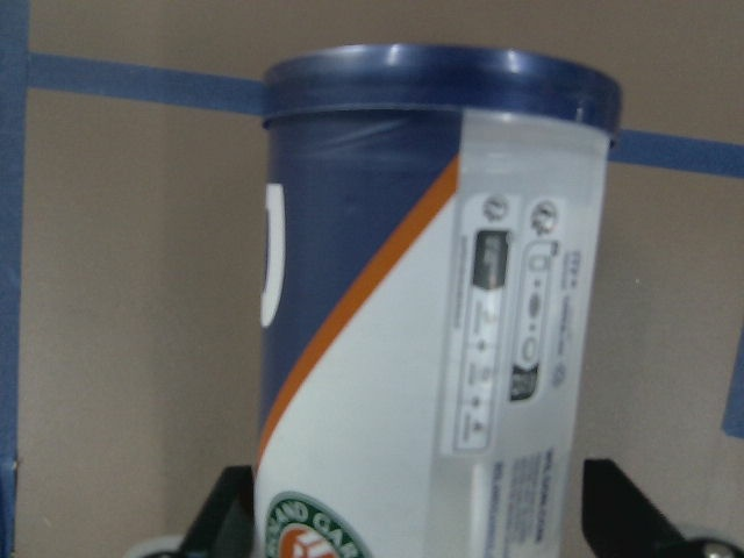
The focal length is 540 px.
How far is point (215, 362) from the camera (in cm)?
16.8
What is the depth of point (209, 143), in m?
0.159
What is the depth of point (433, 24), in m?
0.156
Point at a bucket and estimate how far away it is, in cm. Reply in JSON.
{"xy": [442, 256], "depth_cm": 9.0}
